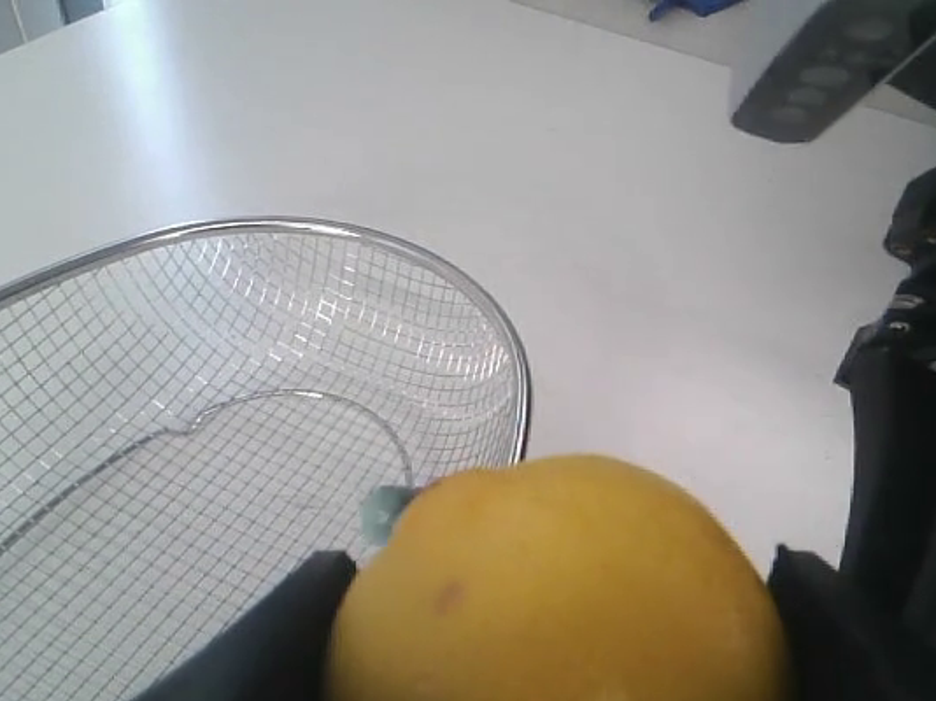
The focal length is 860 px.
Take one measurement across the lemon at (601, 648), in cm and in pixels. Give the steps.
Real size ≈ 5.0 cm
Edges: (332, 648), (782, 648)
Size in the image = 782 − 332 = 450 px
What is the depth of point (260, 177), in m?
0.497
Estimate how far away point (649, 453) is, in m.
0.375
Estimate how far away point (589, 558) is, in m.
0.091
